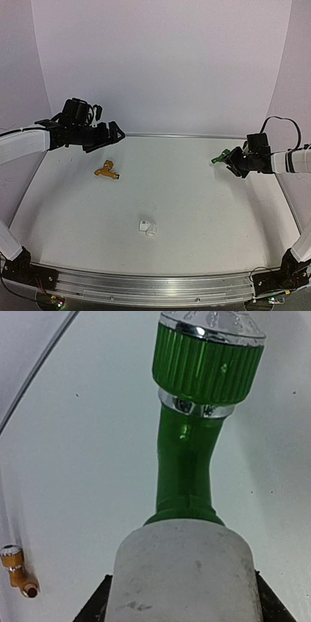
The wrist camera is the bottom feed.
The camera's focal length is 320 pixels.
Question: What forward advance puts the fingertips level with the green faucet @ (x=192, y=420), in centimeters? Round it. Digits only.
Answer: 4

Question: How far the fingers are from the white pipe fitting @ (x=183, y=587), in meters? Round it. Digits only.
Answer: 0.03

